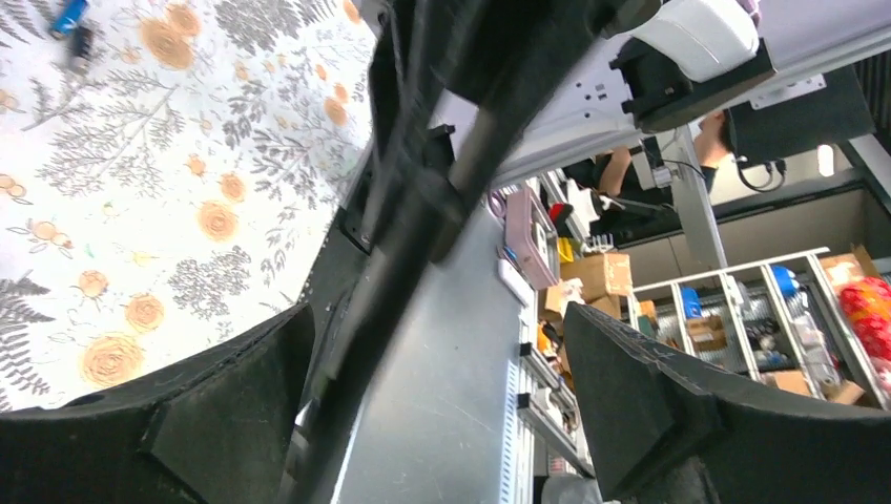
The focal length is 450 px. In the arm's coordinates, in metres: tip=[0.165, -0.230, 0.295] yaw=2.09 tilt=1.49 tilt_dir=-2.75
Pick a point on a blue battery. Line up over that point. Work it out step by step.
Blue battery: pixel (66, 23)
Where the gripper would land: (72, 414)
Gap right in the image ≈ -0.108 m
Gap up in the image ≈ 0.266 m
Image right, in the arm's axes = (cos(yaw), sin(yaw)) = (cos(2.09), sin(2.09)) = (-0.496, 0.868)
Image up, in the arm's axes = (-sin(yaw), cos(yaw)) = (-0.868, -0.496)
Move = gap right × image right + gap up × image up = -0.108 × (-0.496, 0.868) + 0.266 × (-0.868, -0.496) = (-0.177, -0.226) m
Target = tip + move = (0.165, -0.230) + (-0.177, -0.226) = (-0.012, -0.456) m
Distance to move = √((-0.177)² + (-0.226)²) = 0.287 m
Lined up already (within 0.02 m)? 0.287 ≥ 0.02, so no
